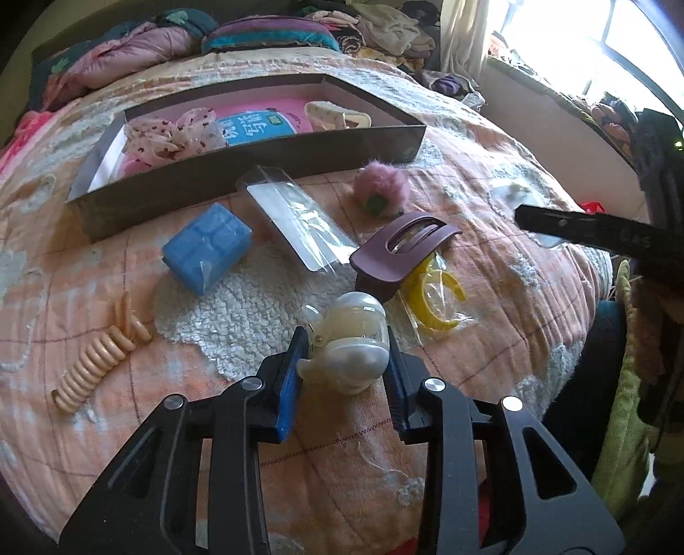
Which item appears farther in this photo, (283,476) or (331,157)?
(331,157)

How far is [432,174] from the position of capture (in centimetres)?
22.4

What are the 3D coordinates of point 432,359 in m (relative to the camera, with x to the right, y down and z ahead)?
(0.048, 0.046, 0.128)

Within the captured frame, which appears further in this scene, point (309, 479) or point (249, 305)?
point (249, 305)

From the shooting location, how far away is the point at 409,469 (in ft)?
0.321

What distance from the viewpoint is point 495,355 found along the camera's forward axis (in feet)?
0.443

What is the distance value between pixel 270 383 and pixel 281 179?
0.129 meters

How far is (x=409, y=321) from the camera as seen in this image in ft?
0.453

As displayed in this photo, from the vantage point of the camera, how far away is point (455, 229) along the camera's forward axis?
0.158 meters

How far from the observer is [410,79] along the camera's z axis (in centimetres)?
59.0

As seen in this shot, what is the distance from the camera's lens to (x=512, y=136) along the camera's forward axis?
126.2cm

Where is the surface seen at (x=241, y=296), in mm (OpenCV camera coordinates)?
(-52, 13, 130)

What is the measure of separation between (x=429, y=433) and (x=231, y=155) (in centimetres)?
17.5

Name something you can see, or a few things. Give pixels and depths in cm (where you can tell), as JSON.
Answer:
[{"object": "floral scrunchie", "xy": [170, 136], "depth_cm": 16.6}, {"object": "pink pompom", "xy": [380, 188], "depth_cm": 16.3}, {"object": "pearly cream hair clip", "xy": [347, 341], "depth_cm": 9.0}, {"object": "clear bagged comb", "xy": [299, 222]}, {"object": "blue box", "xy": [207, 247], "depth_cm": 11.6}, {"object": "yellow bagged clip", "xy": [435, 299], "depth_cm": 14.1}]

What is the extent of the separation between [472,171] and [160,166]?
11.39 inches

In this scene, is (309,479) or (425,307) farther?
(425,307)

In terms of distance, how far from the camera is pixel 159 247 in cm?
13.2
